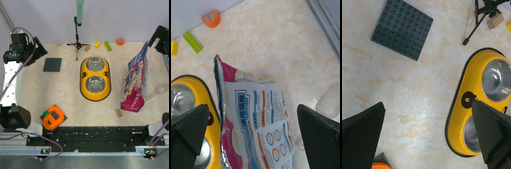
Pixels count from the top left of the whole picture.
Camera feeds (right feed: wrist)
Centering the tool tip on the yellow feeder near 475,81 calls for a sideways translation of 5.4 inches right.
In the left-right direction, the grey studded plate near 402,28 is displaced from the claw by 2.8 inches left.
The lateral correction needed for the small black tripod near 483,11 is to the right.
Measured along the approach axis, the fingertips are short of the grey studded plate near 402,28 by 11.1 inches.
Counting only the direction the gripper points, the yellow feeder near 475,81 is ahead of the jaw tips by 8.8 inches.
